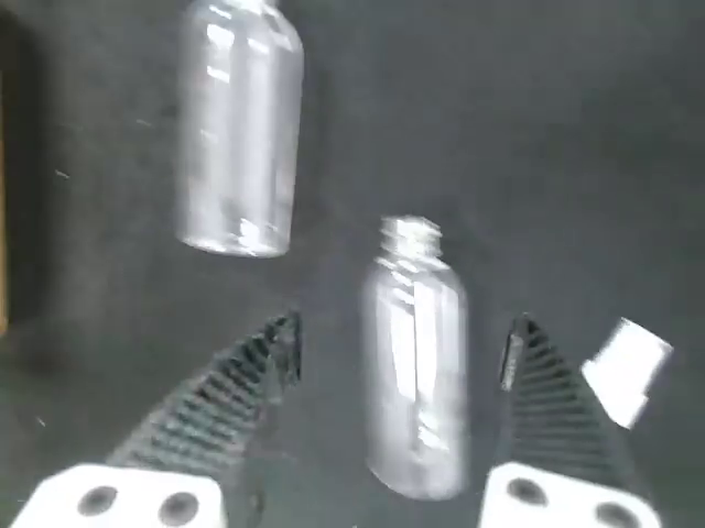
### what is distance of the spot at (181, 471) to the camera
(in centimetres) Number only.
8.5

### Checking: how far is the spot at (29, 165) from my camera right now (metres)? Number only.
0.224

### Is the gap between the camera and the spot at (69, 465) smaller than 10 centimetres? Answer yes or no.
No.

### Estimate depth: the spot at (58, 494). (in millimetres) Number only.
75

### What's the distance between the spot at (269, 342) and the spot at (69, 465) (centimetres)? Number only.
20.4

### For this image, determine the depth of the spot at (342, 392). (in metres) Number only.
0.240

